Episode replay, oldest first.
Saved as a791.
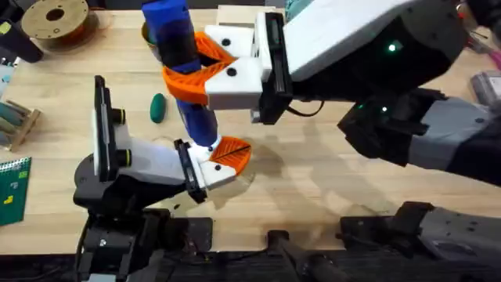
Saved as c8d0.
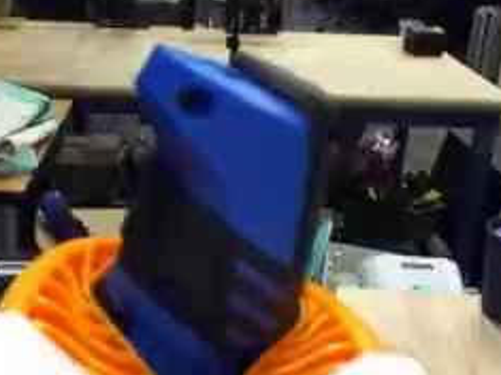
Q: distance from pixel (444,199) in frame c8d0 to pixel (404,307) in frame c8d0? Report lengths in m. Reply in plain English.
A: The distance of pixel (444,199) in frame c8d0 from pixel (404,307) in frame c8d0 is about 1.86 m.
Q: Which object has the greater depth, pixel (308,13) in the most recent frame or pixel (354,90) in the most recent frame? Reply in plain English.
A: Seen from the camera, of pixel (308,13) in the most recent frame and pixel (354,90) in the most recent frame the further one is pixel (308,13) in the most recent frame.
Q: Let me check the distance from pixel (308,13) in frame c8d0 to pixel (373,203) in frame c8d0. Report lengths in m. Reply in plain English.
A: The vector from pixel (308,13) in frame c8d0 to pixel (373,203) in frame c8d0 has a length of 3.65 m.
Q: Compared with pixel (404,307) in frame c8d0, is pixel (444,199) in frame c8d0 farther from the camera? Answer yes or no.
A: yes
